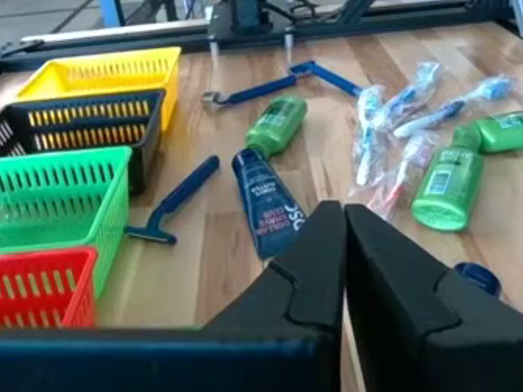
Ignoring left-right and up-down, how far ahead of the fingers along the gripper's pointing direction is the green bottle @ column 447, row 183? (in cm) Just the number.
23.3
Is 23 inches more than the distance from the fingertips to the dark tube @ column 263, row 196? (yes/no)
yes
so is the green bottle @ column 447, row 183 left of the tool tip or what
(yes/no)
no
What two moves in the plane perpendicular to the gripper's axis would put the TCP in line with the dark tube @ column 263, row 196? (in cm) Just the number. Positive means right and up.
[-3.5, -10.9]
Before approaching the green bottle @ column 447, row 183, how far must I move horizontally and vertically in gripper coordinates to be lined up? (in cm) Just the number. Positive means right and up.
[9.7, -9.2]
